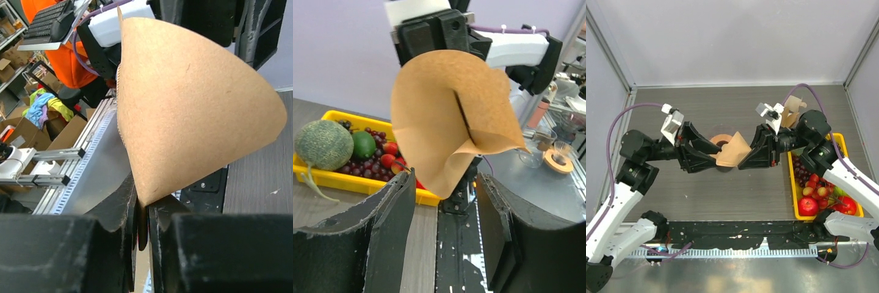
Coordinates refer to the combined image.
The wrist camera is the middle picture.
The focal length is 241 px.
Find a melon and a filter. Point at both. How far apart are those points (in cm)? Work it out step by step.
Melon: at (323, 144), depth ≈ 49.8 cm
Filter: at (450, 116), depth ≈ 19.1 cm
Gap in the image plane ≈ 26.6 cm
Depth gap = 49.8 − 19.1 = 30.7 cm
Total distance = √(gap in the image plane² + depth gap²) = √(26.6² + 30.7²) = 40.6 cm
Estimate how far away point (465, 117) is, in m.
0.193
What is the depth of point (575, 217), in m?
0.731
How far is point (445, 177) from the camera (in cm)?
18.4
